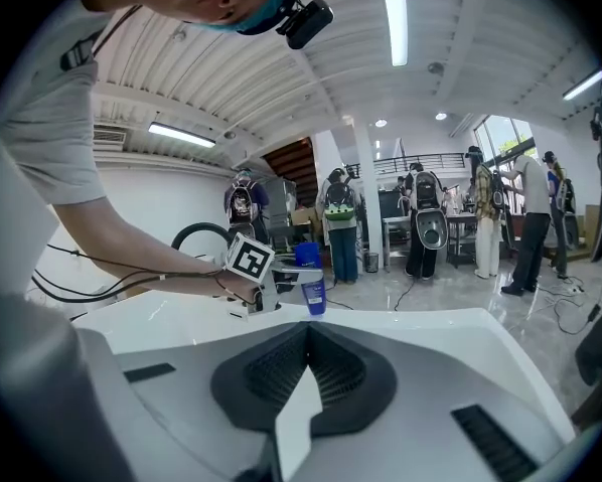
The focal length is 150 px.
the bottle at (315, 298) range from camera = 35.0 centimetres
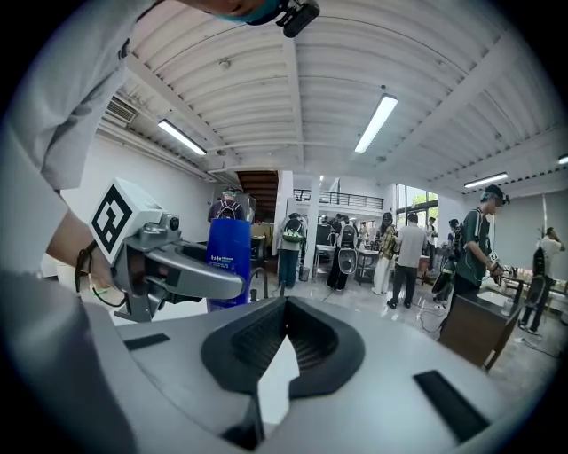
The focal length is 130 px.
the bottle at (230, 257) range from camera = 13.5 centimetres
